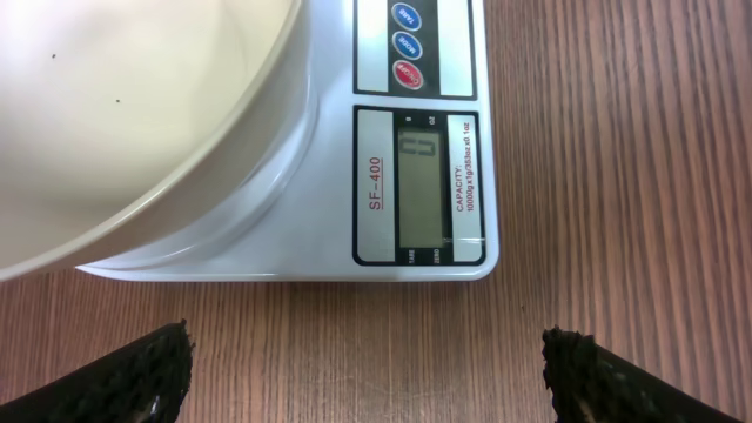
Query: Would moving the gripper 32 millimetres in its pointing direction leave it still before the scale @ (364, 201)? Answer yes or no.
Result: Yes
